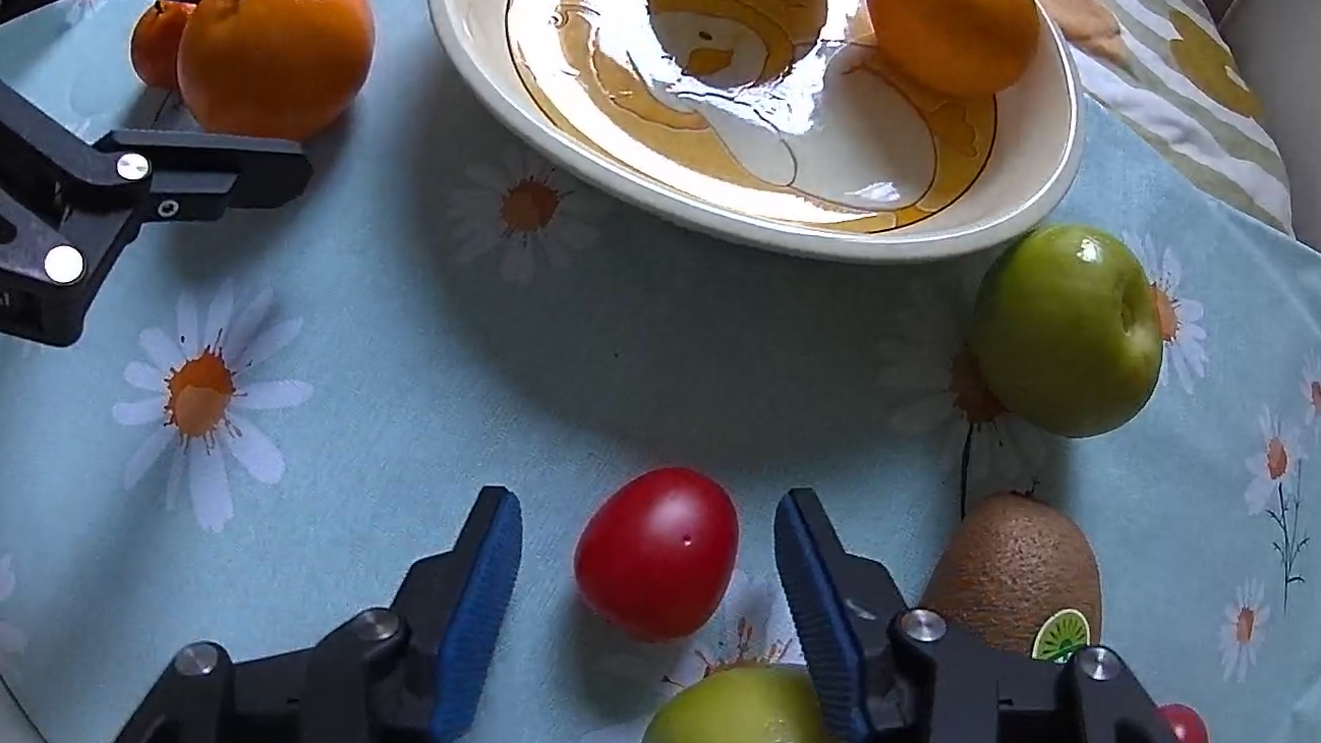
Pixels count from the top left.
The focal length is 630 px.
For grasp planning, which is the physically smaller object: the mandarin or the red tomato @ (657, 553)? the red tomato
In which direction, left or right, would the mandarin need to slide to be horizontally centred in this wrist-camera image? left
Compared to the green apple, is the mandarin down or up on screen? up
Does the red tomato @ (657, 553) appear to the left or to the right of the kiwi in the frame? left
